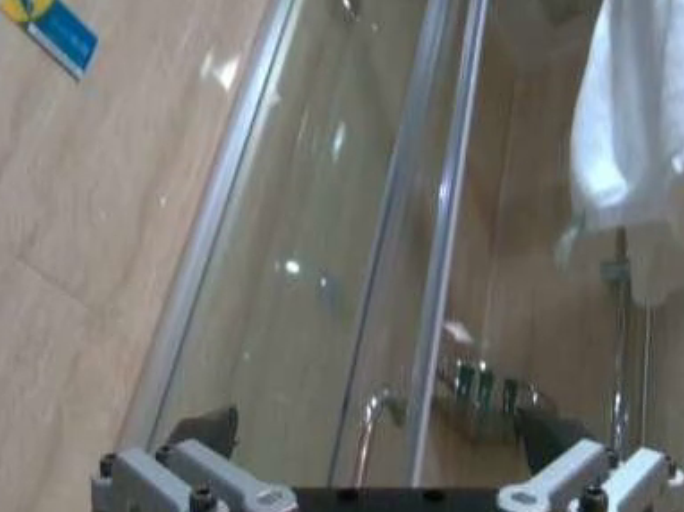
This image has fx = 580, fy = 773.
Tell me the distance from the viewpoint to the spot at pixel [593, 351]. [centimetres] 133.4 centimetres from the camera.
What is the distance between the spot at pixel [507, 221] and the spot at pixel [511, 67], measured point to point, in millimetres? I get 407 millimetres.
